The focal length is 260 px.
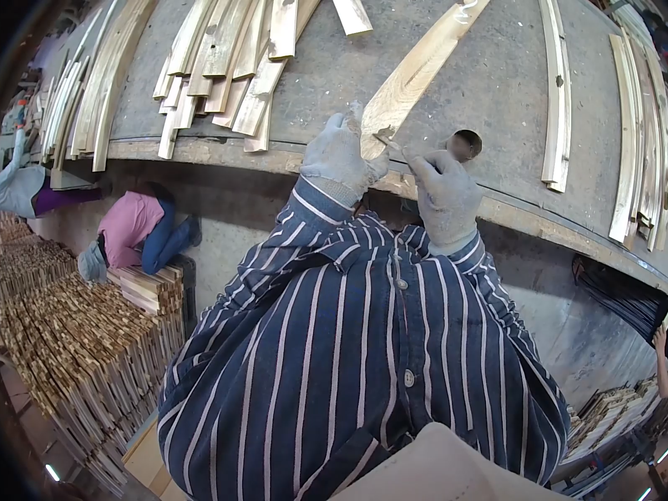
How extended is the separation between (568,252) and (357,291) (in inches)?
65.47

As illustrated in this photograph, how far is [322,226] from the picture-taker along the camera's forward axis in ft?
0.864

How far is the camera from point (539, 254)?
1140mm

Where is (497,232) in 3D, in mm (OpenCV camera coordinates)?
(871, -99, 1171)

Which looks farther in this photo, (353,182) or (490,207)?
(490,207)

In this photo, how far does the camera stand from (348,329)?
0.188 m

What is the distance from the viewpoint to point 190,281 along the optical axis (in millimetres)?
1476

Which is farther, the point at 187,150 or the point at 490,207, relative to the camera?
the point at 187,150

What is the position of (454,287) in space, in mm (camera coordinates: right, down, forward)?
(108, 33, 213)

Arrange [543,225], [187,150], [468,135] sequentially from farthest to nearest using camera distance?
[187,150]
[543,225]
[468,135]

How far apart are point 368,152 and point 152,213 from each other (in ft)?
4.139

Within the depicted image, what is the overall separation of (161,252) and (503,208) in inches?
57.85

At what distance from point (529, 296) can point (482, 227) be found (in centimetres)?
56.2

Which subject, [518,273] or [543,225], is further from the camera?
[518,273]

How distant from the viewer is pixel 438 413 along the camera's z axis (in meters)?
0.137

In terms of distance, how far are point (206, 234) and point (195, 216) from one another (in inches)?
5.16

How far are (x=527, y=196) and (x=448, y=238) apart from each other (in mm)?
307

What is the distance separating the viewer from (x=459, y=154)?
0.397m

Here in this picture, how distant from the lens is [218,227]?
142.7 cm

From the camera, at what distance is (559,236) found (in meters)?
0.403

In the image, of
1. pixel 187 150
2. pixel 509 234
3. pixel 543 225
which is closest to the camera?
pixel 543 225

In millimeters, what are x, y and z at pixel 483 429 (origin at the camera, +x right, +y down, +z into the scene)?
(108, 135, 132)

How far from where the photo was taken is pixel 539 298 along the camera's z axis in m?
1.201
